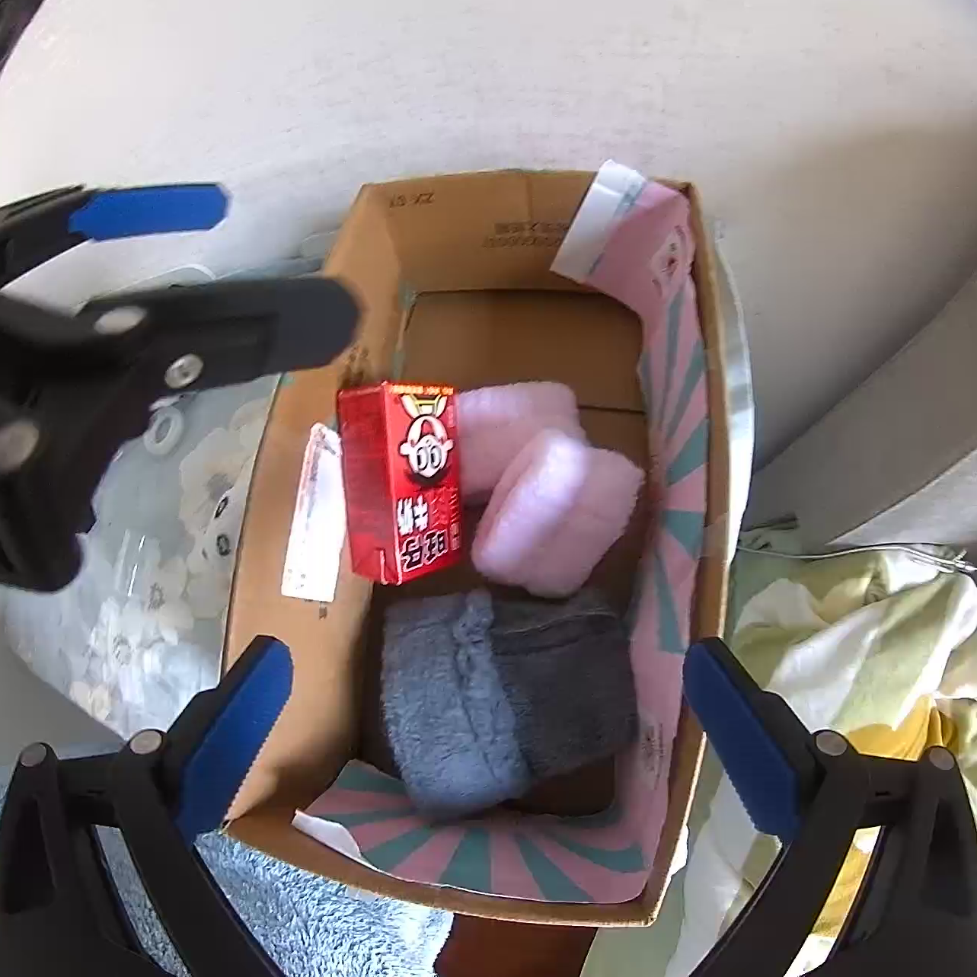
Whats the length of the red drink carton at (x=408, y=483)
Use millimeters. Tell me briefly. It comes to about 87 millimeters.
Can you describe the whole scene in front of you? An open cardboard box holds a red carton with a cartoon face, two fluffy pink bundles, and blue and dark grey fuzzy fabric. Black gripper fingers with blue pads reach in from the bottom corners, and another black gripper comes in from the left. Around the box are a pale wall, a clear plastic bag or cover, and striped green and white cloth on the right.
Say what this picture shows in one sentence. It shows a view from above of an open cardboard box with a red carton and soft pink, blue and grey fabric items inside, with black and blue gripper fingers around it.
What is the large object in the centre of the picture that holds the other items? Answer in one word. Box
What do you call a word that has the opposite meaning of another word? A word with the opposite meaning is called an antonym.
